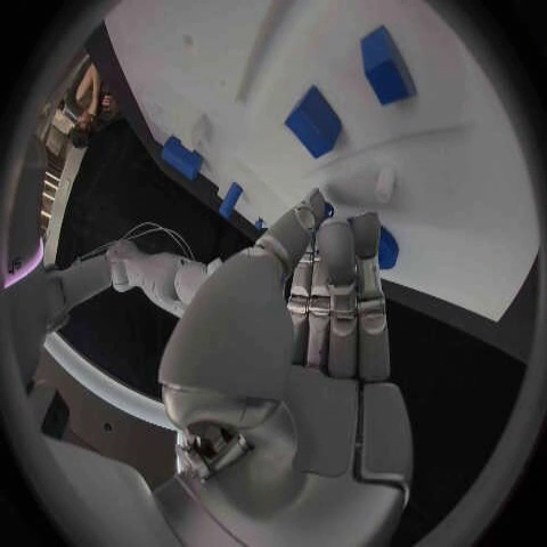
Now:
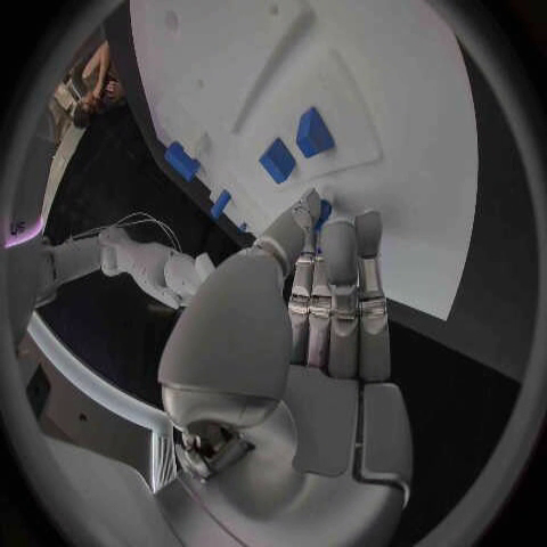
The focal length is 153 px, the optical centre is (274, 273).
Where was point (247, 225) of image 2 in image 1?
[263, 220]
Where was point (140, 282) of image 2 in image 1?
[151, 295]
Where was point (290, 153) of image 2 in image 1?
[332, 109]
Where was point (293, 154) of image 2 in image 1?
[337, 110]
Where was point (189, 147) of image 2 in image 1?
[187, 138]
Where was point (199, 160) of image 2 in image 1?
[200, 151]
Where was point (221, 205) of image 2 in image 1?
[232, 201]
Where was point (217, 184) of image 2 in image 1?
[224, 176]
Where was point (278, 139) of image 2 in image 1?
[313, 88]
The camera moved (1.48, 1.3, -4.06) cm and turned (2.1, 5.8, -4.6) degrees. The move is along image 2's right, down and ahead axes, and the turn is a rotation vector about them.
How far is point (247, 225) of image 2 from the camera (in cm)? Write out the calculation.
In image 1: (263, 220)
Lens distortion: too large to triangulate
Depth ≈ 29.5 cm
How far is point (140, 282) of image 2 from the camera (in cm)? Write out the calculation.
In image 1: (151, 295)
Lens distortion: too large to triangulate
Depth ≈ 28.6 cm
